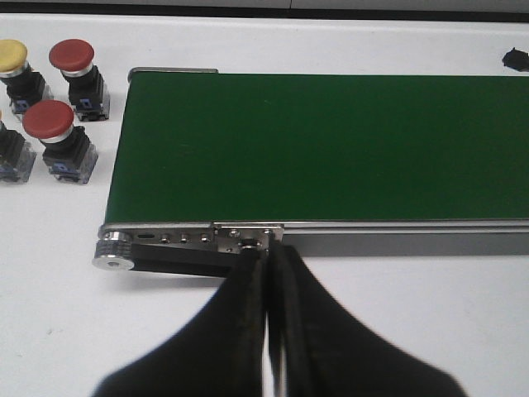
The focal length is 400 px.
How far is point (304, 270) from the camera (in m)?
0.104
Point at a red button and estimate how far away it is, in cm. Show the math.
Position in the image: (70, 55)
Endpoints: (49, 55), (93, 55)
Apparent size = 93 - 49 = 44 px
Actual size ≈ 3.8 cm
Distance from the camera = focal length * actual size / apparent size = 400 * 3.8 / 44 = 34.5 cm
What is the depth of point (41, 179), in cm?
38.4
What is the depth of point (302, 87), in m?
0.367
